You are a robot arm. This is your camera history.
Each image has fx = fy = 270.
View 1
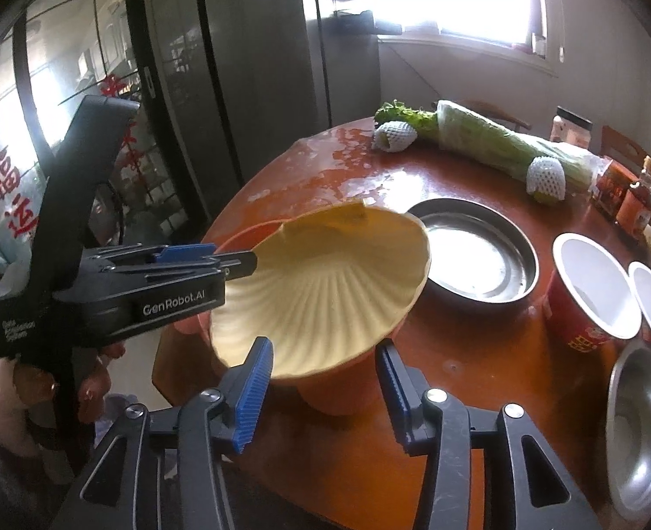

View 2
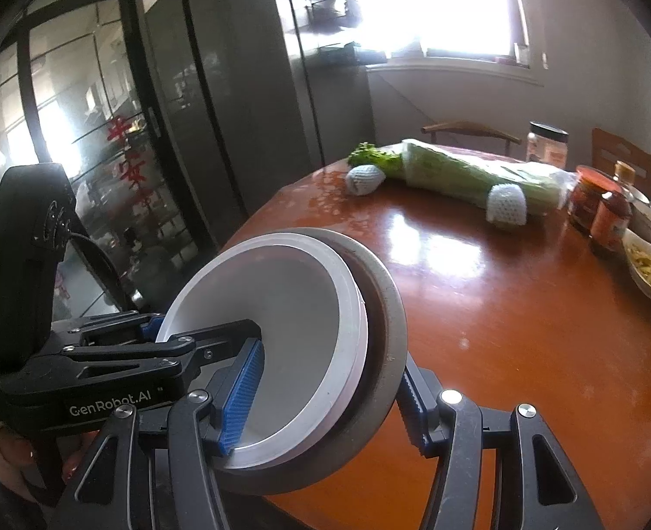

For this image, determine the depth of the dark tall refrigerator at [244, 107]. It's roughly 89.9 centimetres from the lens.
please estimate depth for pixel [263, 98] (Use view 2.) Looks like 83.7 centimetres.
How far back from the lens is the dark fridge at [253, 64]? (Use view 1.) Maybe 75.2 centimetres.
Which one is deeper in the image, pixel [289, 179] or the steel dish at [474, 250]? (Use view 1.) Pixel [289, 179] is more distant.
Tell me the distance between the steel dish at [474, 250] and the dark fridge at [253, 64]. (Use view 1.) Around 97.5 centimetres.
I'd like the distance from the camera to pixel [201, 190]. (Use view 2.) It's 142.3 centimetres away.
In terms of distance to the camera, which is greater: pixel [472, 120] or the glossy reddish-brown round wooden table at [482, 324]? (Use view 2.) Pixel [472, 120], I'd say.
